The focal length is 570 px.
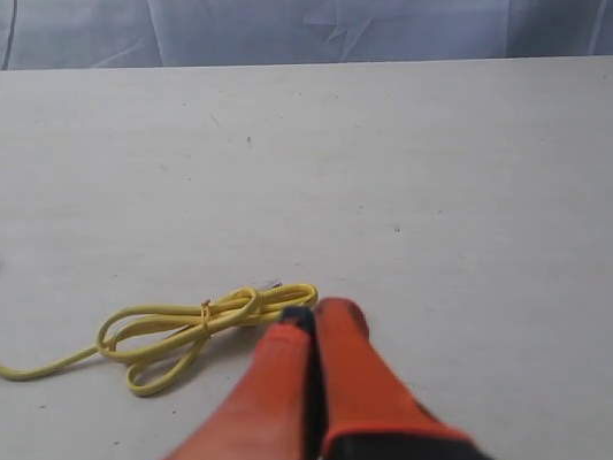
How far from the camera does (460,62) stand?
2.108ft

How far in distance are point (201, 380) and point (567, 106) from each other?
17.17 inches

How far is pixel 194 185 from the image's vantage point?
1.543ft

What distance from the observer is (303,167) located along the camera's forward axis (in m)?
0.485

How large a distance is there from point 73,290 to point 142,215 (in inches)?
3.29

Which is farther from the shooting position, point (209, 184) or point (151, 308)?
point (209, 184)

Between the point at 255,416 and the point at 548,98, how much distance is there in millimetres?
567

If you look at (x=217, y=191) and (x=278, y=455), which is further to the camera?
(x=217, y=191)

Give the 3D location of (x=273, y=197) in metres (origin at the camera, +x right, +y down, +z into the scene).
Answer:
(-0.027, -0.026, 0.452)

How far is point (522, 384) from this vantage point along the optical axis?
1.010 feet

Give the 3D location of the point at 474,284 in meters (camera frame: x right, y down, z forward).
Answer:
(0.108, 0.035, 0.367)

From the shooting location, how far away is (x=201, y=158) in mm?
504

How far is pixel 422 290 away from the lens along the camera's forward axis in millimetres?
364

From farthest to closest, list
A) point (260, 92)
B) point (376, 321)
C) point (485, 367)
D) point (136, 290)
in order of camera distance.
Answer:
point (260, 92) → point (136, 290) → point (376, 321) → point (485, 367)

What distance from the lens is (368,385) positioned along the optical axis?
8.4 centimetres

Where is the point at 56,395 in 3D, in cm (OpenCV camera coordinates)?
(-13.5, 8.9, 31.6)

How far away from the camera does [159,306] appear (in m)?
0.330

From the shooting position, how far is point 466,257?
0.387m

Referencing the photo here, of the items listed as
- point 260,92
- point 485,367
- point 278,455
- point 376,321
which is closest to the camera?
point 278,455

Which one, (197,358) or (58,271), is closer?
(197,358)

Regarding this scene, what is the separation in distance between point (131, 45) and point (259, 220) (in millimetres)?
479

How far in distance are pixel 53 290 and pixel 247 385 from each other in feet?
1.098

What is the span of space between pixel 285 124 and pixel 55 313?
0.274 m
